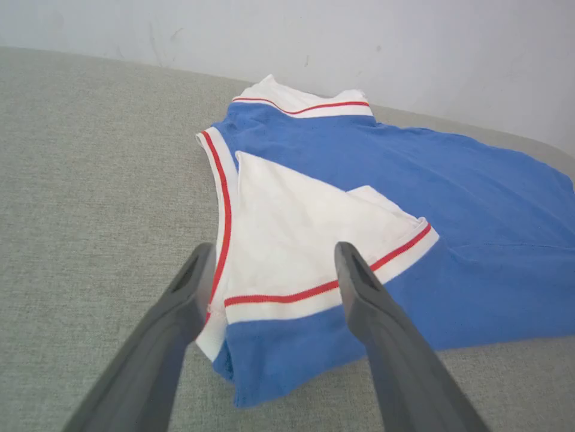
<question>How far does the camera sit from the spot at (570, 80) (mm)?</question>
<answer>619mm</answer>
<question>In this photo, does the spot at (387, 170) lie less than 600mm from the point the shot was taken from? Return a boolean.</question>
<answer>true</answer>
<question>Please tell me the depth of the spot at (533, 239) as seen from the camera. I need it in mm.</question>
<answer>280mm</answer>
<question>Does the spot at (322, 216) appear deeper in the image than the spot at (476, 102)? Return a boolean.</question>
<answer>false</answer>
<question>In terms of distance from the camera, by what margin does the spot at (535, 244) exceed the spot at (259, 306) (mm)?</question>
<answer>109mm</answer>
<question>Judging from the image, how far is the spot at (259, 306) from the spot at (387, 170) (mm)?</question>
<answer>200mm</answer>
